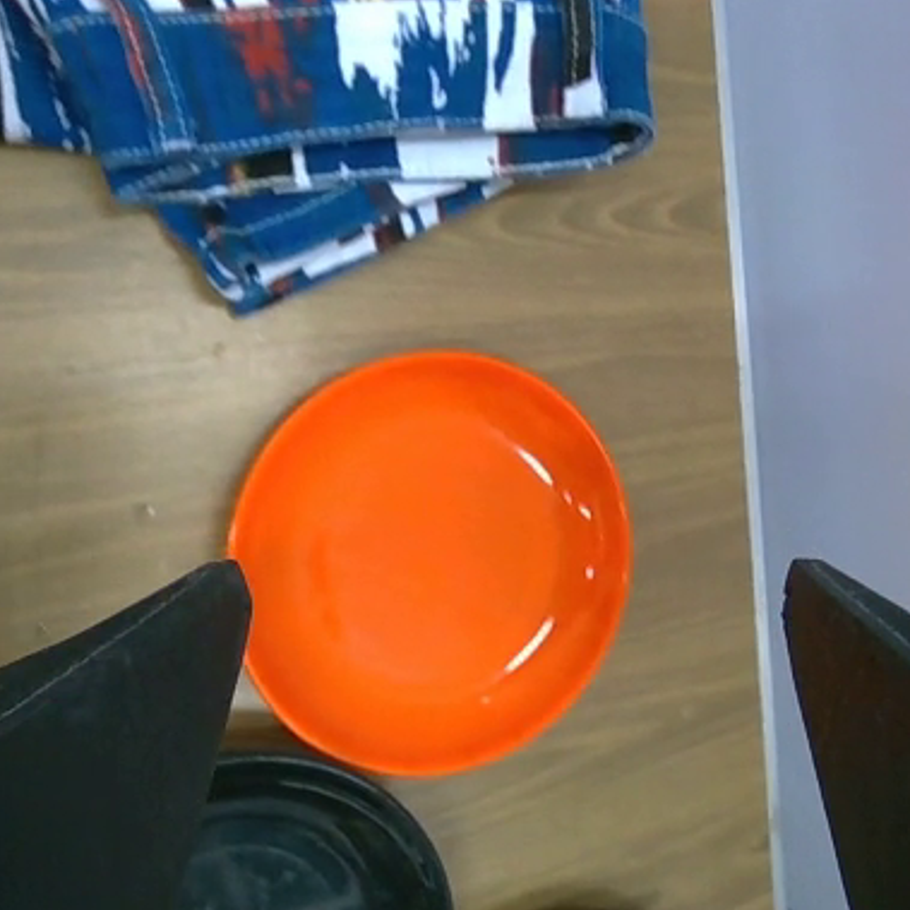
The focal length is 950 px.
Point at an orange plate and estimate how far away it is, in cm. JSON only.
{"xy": [428, 539], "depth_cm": 34.5}
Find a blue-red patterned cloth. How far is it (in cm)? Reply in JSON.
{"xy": [306, 68], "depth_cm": 28.4}
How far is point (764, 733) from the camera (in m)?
0.43
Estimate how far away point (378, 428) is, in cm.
33.3
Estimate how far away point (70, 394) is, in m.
0.29
